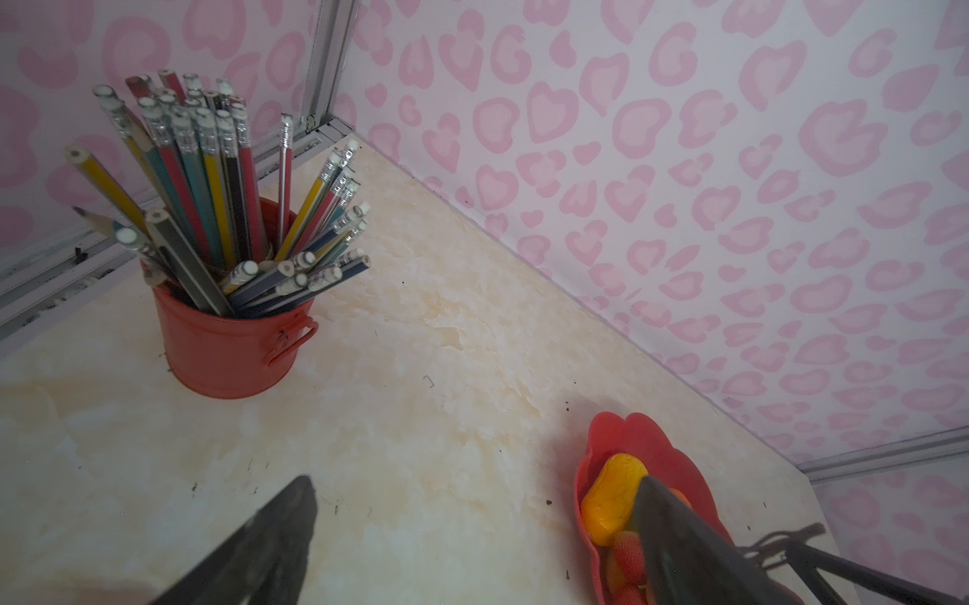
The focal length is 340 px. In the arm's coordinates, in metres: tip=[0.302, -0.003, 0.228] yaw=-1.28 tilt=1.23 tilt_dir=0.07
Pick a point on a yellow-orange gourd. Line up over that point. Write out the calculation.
Yellow-orange gourd: at (610, 498)
Going straight down, the gripper lands at: (305, 567)
Gap right in the picture ~ 0.281 m
Gap up in the picture ~ 0.059 m
Picture right, in the arm's axes = (cos(yaw), sin(yaw)) = (cos(-1.28), sin(-1.28)) = (0.287, -0.958)
Picture up, in the arm's axes = (-sin(yaw), cos(yaw)) = (0.958, 0.287)
Move = gap right * picture right + gap up * picture up = 0.281 * (0.287, -0.958) + 0.059 * (0.958, 0.287) = (0.137, -0.252) m
Goal = tip + move = (0.302, -0.003) + (0.137, -0.252) = (0.439, -0.255) m
Distance to move = sqrt(0.137**2 + (-0.252)**2) = 0.287 m
Lined up before moving (within 0.02 m)? 0.287 >= 0.02, so no
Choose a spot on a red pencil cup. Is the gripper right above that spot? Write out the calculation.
Red pencil cup: at (230, 358)
Going straight down, the gripper lands at: (305, 567)
Gap right in the picture ~ -0.087 m
Gap up in the picture ~ 0.094 m
Picture right, in the arm's axes = (cos(yaw), sin(yaw)) = (cos(-1.28), sin(-1.28)) = (0.287, -0.958)
Picture up, in the arm's axes = (-sin(yaw), cos(yaw)) = (0.958, 0.287)
Move = gap right * picture right + gap up * picture up = -0.087 * (0.287, -0.958) + 0.094 * (0.958, 0.287) = (0.065, 0.110) m
Goal = tip + move = (0.302, -0.003) + (0.065, 0.110) = (0.367, 0.107) m
Distance to move = sqrt(0.065**2 + 0.110**2) = 0.128 m
Lined up (within 0.02 m)? 0.128 >= 0.02, so no
